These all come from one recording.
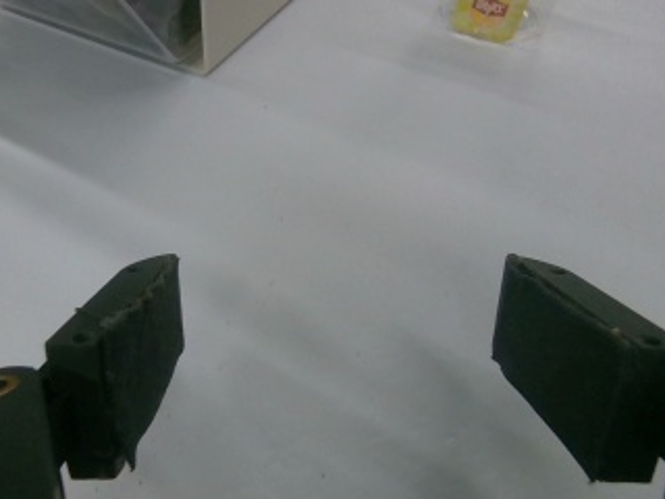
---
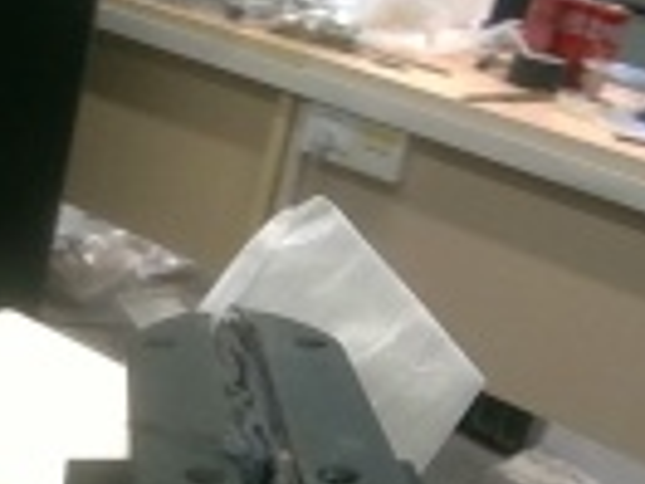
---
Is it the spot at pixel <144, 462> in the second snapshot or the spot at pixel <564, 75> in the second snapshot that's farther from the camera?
The spot at pixel <564, 75> in the second snapshot.

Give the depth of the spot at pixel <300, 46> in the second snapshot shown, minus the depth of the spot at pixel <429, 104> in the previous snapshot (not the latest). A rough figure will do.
1492 mm.

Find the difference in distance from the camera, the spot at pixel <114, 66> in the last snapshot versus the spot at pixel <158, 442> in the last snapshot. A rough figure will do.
1733 mm.

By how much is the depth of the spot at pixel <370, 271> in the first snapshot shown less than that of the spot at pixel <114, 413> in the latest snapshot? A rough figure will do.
100 mm.

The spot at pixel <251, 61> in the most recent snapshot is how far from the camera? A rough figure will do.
1678 mm.

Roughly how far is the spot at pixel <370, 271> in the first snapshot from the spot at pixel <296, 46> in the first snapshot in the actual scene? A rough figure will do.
118 mm.

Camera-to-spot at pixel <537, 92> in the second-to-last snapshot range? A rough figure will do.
191 mm.

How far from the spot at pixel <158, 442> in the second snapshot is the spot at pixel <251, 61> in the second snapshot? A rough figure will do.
1623 mm.

